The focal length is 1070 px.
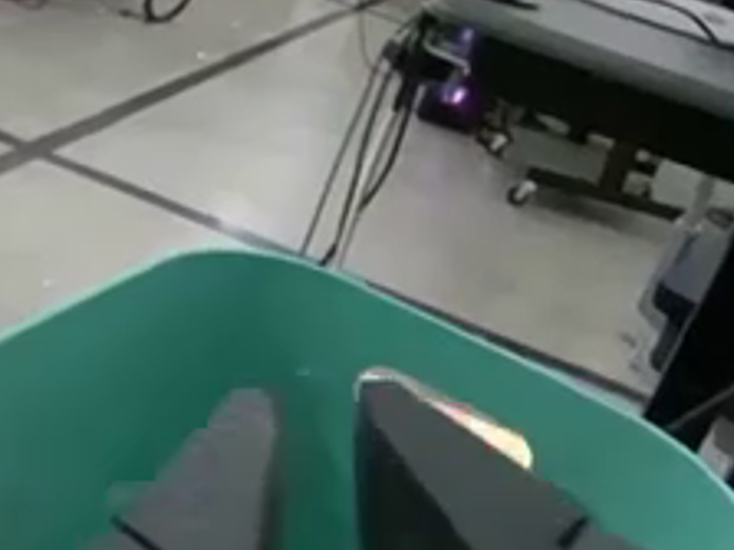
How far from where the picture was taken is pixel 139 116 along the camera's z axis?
10.600ft

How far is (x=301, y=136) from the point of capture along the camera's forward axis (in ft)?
11.586

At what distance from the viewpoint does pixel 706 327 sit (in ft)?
4.479

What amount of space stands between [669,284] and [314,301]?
1303mm

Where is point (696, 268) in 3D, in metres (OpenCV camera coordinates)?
(0.436, -0.010, 1.515)

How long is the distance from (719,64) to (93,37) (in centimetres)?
321.4

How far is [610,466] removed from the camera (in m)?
0.338

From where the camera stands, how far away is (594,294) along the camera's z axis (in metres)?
3.089

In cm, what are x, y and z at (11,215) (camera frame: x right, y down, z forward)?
(-83.8, -13.9, 242.7)

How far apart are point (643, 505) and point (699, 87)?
0.523m

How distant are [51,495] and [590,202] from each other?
143.61 inches

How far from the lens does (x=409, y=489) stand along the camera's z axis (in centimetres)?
8.5

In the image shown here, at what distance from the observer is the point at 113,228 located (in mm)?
2542

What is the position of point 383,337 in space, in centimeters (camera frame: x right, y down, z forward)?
(0.4, 2.0, 35.8)

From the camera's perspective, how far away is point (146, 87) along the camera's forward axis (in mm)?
3458

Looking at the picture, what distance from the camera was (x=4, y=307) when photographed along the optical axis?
6.818ft

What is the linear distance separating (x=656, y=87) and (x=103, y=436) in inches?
23.03

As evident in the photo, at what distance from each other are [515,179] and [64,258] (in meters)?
1.879
